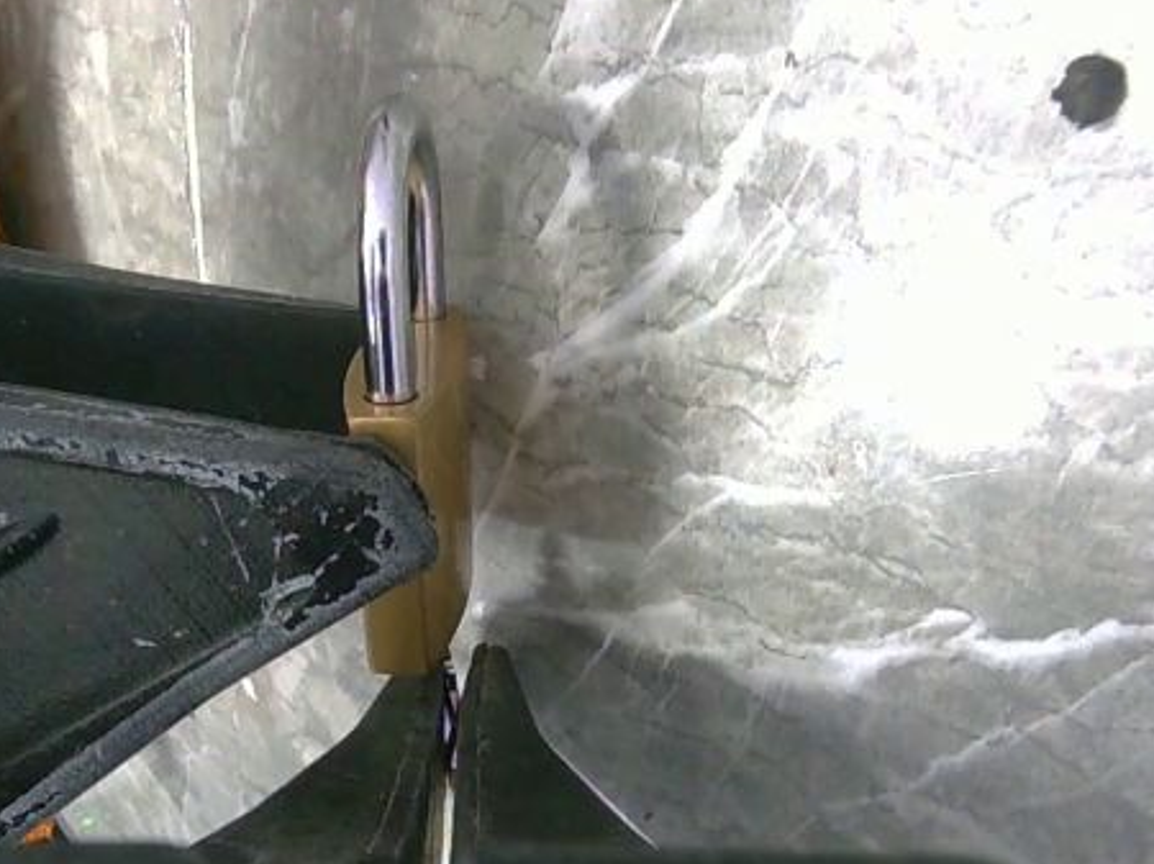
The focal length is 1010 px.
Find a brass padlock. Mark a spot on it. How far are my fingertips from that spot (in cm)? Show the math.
Where the fingertips would meet: pixel (459, 666), depth: about 14.9 cm
Brass padlock: pixel (406, 380), depth: about 10.0 cm
Forward = object depth - fingertip depth = 10.0 - 14.9 = -4.9 cm
Right of the fingertips: about -0.4 cm
Down from the fingertips: about -3.4 cm
Total distance = sqrt(forward^2 + right^2 + down^2) = sqrt((-4.9)^2 + (-0.4)^2 + (-3.4)^2) = 6.0 cm
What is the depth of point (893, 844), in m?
0.104
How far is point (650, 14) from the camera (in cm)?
9.6
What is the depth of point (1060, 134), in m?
0.072
